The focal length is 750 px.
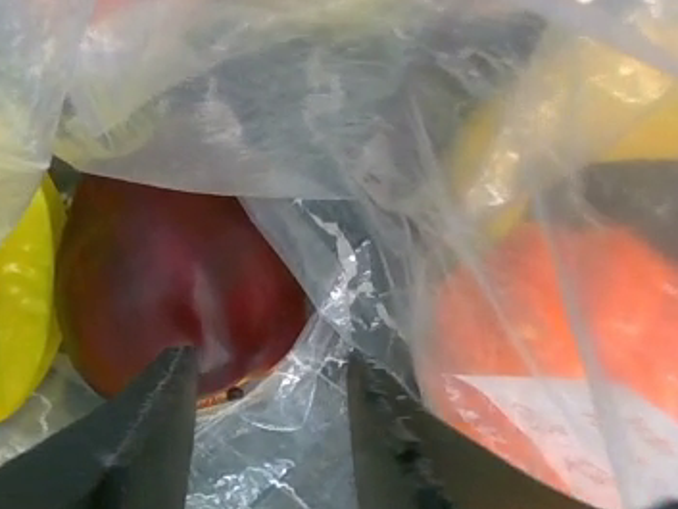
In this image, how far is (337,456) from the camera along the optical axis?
0.951 feet

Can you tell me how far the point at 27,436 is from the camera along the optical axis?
0.252 metres

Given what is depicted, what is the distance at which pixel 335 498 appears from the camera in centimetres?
29.0

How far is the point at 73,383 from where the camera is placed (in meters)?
0.257

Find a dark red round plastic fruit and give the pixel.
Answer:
[173, 290]

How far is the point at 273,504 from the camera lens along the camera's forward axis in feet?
0.930

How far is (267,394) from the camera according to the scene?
0.924 feet

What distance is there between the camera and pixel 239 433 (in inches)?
10.97
